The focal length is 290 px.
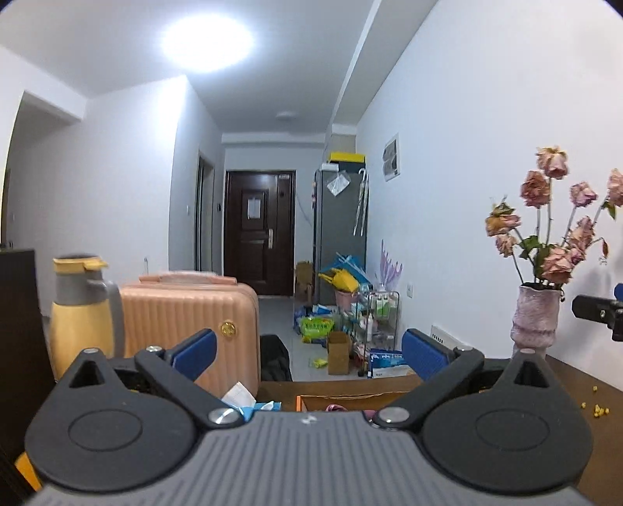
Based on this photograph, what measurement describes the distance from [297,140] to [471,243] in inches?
148.07

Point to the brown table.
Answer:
[576, 385]

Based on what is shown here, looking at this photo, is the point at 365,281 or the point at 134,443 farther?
the point at 365,281

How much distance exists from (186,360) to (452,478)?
102mm

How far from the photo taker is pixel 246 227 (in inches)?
182.00

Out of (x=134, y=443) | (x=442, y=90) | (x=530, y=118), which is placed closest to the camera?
(x=134, y=443)

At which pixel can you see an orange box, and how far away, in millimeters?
(350, 399), 461 millimeters

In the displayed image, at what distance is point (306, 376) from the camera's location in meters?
2.091

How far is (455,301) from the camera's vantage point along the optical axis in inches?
52.12

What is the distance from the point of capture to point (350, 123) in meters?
3.413

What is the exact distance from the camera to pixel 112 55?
1.647 m

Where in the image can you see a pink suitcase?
(187,331)

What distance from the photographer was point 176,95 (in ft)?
7.643

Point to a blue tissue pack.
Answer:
(258, 407)

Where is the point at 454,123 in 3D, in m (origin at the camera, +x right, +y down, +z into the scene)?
(0.736, -0.701, 1.242)

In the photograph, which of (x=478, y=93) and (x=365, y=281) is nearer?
(x=478, y=93)

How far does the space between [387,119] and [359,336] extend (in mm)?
1851

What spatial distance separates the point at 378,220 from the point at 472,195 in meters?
1.487

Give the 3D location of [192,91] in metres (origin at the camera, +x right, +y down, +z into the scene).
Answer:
(-1.280, -1.828, 2.590)

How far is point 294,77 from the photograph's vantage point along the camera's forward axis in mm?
2557

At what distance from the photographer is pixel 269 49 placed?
201.7 cm

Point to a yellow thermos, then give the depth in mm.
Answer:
(79, 311), 292 mm
